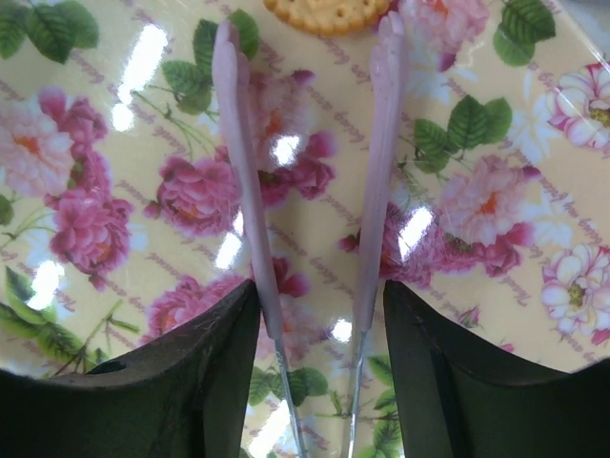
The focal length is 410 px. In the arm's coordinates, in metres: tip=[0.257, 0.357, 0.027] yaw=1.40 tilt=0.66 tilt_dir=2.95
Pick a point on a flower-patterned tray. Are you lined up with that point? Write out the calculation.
Flower-patterned tray: at (561, 240)
Spot straight below the gripper: (324, 284)
Offset right in the image ≈ 0.088 m
Offset up in the image ≈ 0.017 m
Image right, in the arm's axes = (cos(yaw), sin(yaw)) = (cos(1.40), sin(1.40)) = (0.170, 0.985)
Image up, in the arm's axes = (-sin(yaw), cos(yaw)) = (-0.985, 0.170)
Move = offset right · image right + offset up · image up = 0.088 · (0.170, 0.985) + 0.017 · (-0.985, 0.170) = (-0.002, 0.090) m
Target = tip + move = (0.257, 0.357) + (-0.002, 0.090) = (0.255, 0.447) m
Distance to move = √((-0.002)² + 0.090²) = 0.090 m
Lined up (within 0.02 m)? 0.090 ≥ 0.02, so no
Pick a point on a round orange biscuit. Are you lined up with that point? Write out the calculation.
Round orange biscuit: at (328, 18)
Spot straight below the gripper: (324, 284)
Offset right in the image ≈ 0.001 m
Offset up in the image ≈ 0.088 m
Image right, in the arm's axes = (cos(yaw), sin(yaw)) = (cos(1.40), sin(1.40)) = (0.170, 0.985)
Image up, in the arm's axes = (-sin(yaw), cos(yaw)) = (-0.985, 0.170)
Move = offset right · image right + offset up · image up = 0.001 · (0.170, 0.985) + 0.088 · (-0.985, 0.170) = (-0.087, 0.016) m
Target = tip + move = (0.257, 0.357) + (-0.087, 0.016) = (0.170, 0.373) m
Distance to move = √((-0.087)² + 0.016²) = 0.088 m
Lined up (within 0.02 m)? 0.088 ≥ 0.02, so no
